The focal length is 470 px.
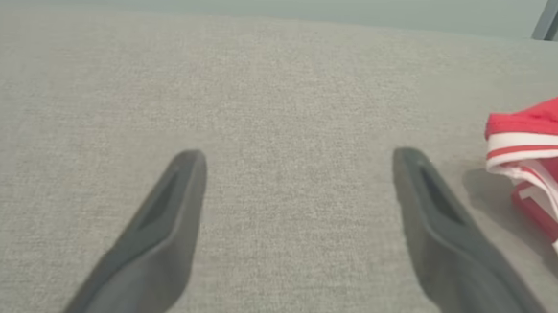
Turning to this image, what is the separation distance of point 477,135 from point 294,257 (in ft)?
0.522

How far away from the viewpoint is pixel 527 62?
408 millimetres

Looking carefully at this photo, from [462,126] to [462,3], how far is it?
1.779ft

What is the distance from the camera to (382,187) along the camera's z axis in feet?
0.833

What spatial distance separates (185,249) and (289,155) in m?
0.185

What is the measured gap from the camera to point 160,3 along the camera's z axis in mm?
732

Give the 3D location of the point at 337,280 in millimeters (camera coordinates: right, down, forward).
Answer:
(25, 55, 210)

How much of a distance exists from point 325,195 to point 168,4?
0.588 m

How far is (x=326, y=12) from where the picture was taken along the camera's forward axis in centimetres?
75.4

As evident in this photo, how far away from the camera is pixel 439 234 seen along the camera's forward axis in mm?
80

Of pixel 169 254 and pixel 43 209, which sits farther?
pixel 43 209

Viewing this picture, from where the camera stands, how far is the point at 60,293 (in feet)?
0.639

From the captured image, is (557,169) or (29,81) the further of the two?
(29,81)

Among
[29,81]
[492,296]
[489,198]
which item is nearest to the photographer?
[492,296]

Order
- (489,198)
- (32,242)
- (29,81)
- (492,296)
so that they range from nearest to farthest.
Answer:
(492,296) → (32,242) → (489,198) → (29,81)

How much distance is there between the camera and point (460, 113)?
1.046 feet

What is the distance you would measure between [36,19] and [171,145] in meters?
0.211

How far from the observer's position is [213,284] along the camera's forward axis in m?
0.203

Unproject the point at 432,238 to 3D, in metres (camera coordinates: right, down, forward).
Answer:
(0.026, 0.014, 0.080)

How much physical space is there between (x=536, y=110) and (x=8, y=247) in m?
0.257

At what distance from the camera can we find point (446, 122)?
0.307 meters

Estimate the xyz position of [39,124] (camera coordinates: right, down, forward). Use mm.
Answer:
(-135, -18, 271)

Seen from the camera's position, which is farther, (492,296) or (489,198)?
(489,198)
